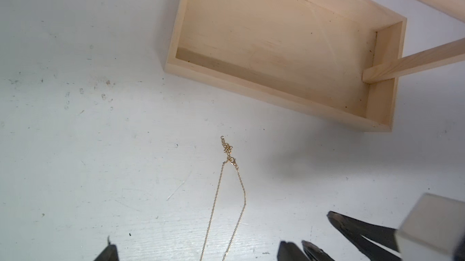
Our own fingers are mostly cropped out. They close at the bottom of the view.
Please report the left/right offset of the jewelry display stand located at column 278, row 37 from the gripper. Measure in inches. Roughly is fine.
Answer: 4 inches right.
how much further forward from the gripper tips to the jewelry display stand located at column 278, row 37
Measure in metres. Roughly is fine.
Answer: 0.25 metres.
